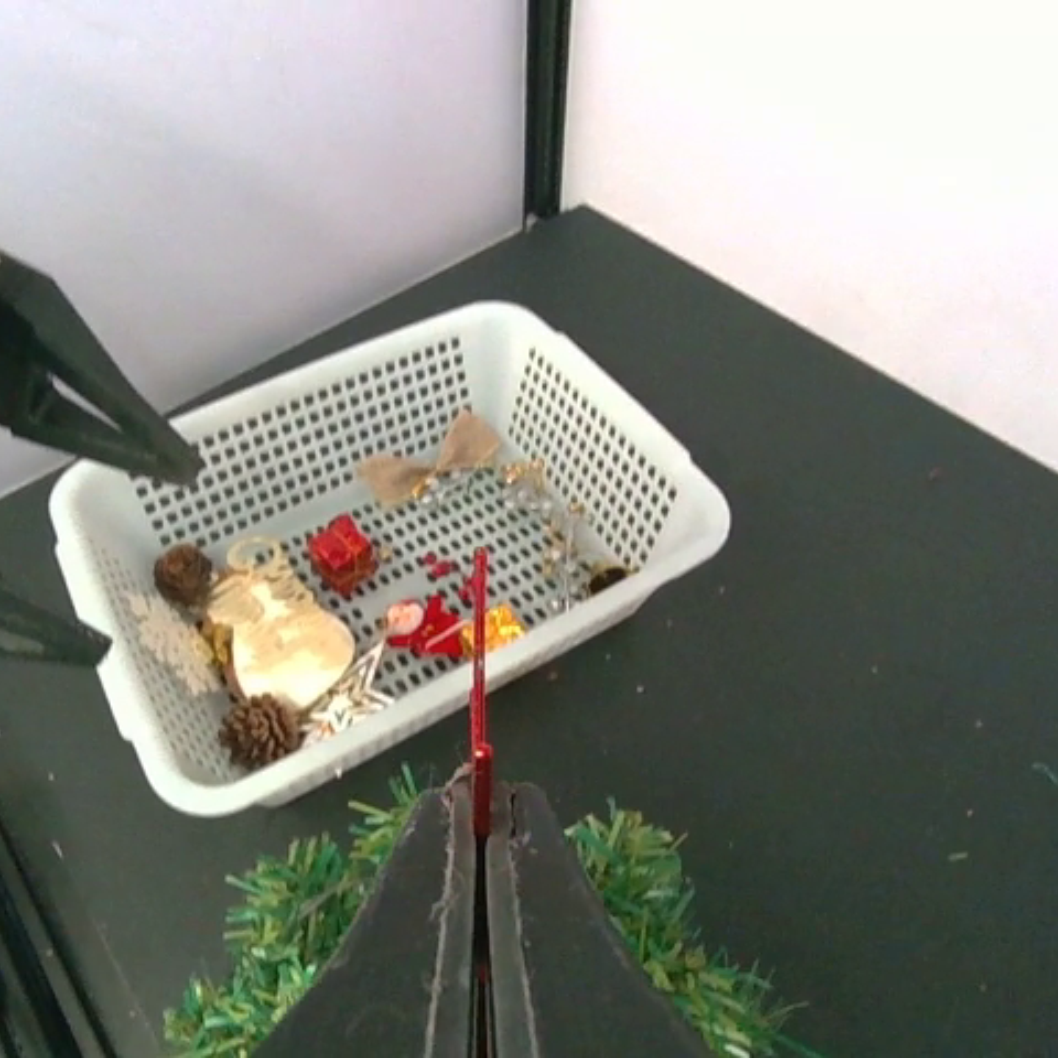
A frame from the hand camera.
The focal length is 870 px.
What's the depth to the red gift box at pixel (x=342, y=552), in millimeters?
Along the camera's viewing axis, the red gift box at pixel (x=342, y=552) is 568 millimeters out.
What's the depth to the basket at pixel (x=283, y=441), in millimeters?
Along the camera's viewing axis, the basket at pixel (x=283, y=441) is 596 millimeters out.
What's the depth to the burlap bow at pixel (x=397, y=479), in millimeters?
Along the camera's viewing axis, the burlap bow at pixel (x=397, y=479) is 631 millimeters out.
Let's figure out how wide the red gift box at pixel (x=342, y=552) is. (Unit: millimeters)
The red gift box at pixel (x=342, y=552) measures 38 millimeters across.
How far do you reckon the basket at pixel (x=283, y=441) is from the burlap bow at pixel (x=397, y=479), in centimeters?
Measured in 3D, the distance from the basket at pixel (x=283, y=441) to the burlap bow at pixel (x=397, y=479) is 8.8 centimeters.
